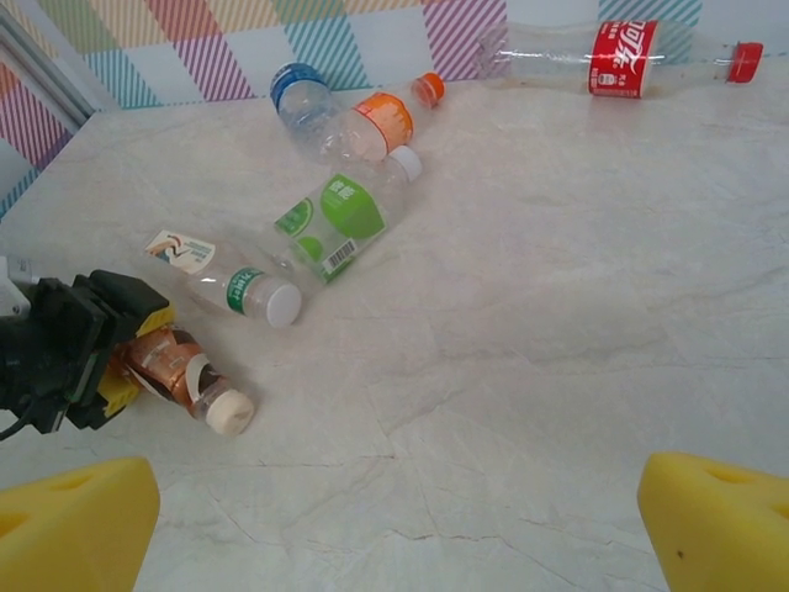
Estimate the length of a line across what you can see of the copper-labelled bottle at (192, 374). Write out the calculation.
Actual size ≈ 4.1 cm
Edge pixels: (171, 401), (206, 357)
Size in pixels = √((206 - 171)² + (401 - 357)²) = 56 px
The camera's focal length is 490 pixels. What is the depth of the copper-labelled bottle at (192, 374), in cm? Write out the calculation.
Depth = focal length · actual size / size in pixels = 490 · 4.1 / 56 = 35.9 cm
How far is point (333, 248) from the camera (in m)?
0.402
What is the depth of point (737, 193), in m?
0.371
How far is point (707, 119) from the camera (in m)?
0.420
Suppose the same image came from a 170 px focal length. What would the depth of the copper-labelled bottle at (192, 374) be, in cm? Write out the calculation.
Depth = focal length · actual size / size in pixels = 170 · 4.1 / 56 = 12.4 cm
